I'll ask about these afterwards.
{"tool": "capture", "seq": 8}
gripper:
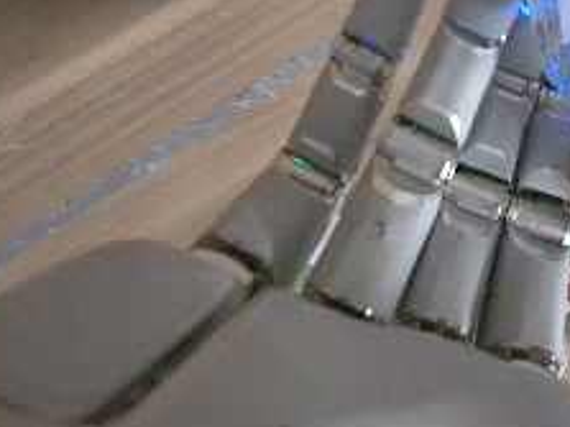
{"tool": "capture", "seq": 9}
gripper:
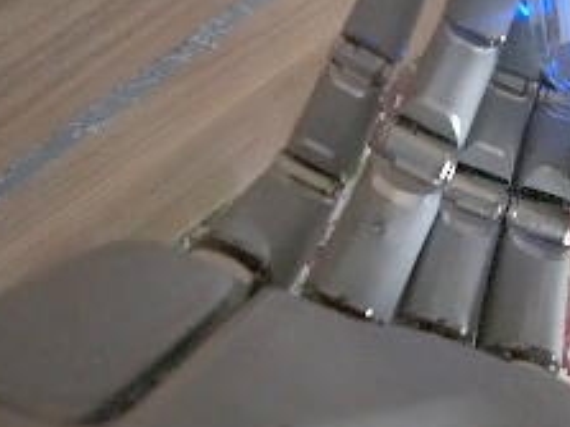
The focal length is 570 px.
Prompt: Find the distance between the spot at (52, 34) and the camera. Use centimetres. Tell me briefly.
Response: 23.9 centimeters from the camera.

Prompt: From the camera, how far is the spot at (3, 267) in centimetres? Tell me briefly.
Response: It's roughly 39.8 centimeters from the lens.

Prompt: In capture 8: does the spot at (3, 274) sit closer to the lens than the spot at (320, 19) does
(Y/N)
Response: N

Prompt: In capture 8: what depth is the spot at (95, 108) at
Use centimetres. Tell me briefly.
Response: About 25.3 centimeters.

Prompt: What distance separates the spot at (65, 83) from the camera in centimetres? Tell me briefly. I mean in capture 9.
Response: That's 26.8 centimeters.

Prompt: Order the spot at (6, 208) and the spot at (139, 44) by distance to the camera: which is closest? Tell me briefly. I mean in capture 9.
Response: The spot at (139, 44) is closer.

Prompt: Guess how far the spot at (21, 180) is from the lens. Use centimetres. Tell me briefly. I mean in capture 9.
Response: The spot at (21, 180) sits about 32.1 centimeters away.

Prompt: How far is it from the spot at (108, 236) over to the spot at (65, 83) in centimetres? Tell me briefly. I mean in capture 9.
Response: 19.9 centimeters or so.

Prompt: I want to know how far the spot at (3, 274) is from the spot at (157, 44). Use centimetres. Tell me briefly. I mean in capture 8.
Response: approx 15.7 centimeters

